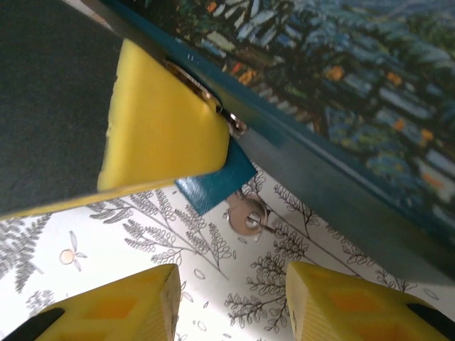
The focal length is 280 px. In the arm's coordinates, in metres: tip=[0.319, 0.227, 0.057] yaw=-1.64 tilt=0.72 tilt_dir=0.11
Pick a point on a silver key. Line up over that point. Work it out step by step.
Silver key: at (246, 217)
Spot straight below the gripper: (246, 267)
Gap right in the picture ≈ 0.000 m
Gap up in the picture ≈ 0.023 m
Picture right, in the arm's axes = (cos(yaw), sin(yaw)) = (cos(-1.64), sin(-1.64)) = (-0.069, -0.998)
Picture up, in the arm's axes = (-sin(yaw), cos(yaw)) = (0.998, -0.069)
Move = gap right * picture right + gap up * picture up = 0.000 * (-0.069, -0.998) + 0.023 * (0.998, -0.069) = (0.023, -0.002) m
Target = tip + move = (0.319, 0.227) + (0.023, -0.002) = (0.342, 0.225) m
Distance to move = sqrt(0.023^2 + (-0.002)^2) = 0.023 m
Lined up to begin with (within 0.02 m)? 0.023 >= 0.02, so no
